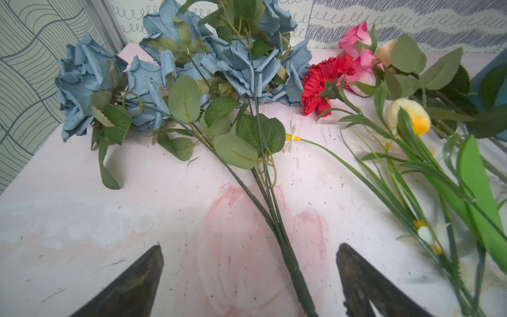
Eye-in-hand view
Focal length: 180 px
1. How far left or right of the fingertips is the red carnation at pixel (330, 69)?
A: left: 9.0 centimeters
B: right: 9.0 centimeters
B
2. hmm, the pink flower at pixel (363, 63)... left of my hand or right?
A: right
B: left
A
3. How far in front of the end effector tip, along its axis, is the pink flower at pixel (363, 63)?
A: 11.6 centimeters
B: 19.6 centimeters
B
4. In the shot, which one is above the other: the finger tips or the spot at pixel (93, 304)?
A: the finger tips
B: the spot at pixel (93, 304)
A
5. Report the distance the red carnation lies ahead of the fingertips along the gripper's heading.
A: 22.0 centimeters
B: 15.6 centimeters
B
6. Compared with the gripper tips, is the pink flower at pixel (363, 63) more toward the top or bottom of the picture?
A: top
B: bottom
A
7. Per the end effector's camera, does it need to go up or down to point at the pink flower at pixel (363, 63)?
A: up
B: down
A
